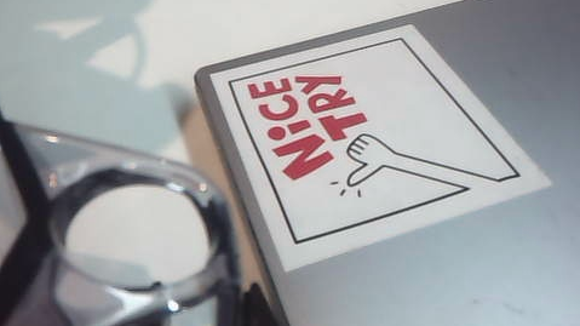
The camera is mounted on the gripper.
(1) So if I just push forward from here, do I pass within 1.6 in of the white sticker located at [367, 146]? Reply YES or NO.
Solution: NO
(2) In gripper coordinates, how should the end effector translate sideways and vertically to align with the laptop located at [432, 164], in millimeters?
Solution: Go 66 mm right and 36 mm down.
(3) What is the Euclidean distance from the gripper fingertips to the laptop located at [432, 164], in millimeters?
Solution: About 112 mm from the laptop located at [432, 164].
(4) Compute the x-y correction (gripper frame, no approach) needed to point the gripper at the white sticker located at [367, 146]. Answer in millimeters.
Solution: You'd move 45 mm right and 35 mm down.
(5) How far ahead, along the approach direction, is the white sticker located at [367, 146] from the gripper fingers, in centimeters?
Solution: Roughly 9.2 cm ahead of the tips.
